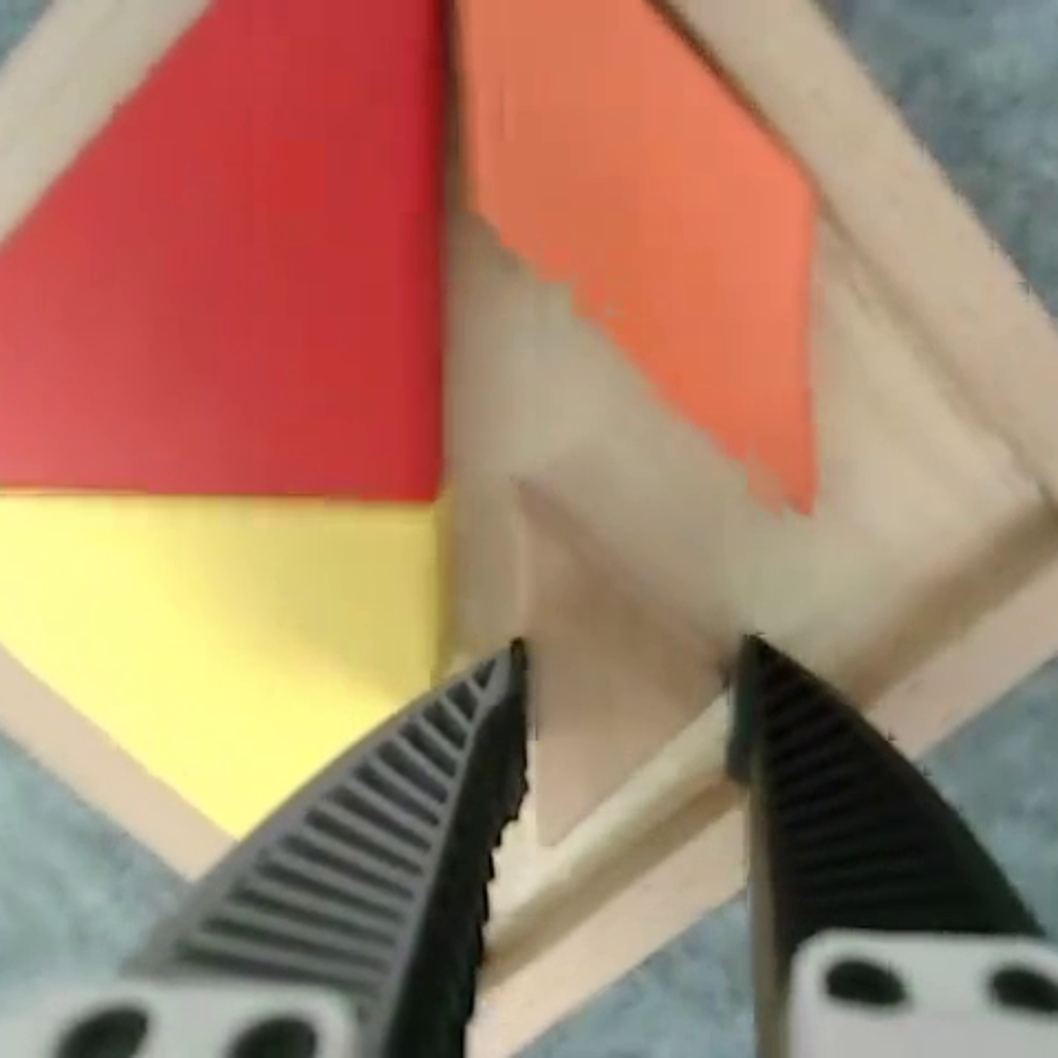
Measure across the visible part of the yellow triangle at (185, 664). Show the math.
Actual size ~ 5.2 cm
Endpoints: (16, 660), (439, 671)
Size in the image = sqrt((439 - 16)**2 + (671 - 660)**2) = 423 px
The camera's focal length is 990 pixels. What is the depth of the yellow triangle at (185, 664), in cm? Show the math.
Distance from the camera = focal length * actual size / size in the image = 990 * 5.2 / 423 = 12.2 cm
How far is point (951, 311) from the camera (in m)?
0.108
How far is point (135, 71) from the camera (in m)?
0.101
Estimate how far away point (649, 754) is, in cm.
13.3
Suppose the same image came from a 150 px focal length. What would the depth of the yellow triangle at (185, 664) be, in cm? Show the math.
Distance from the camera = focal length * actual size / size in the image = 150 * 5.2 / 423 = 1.8 cm
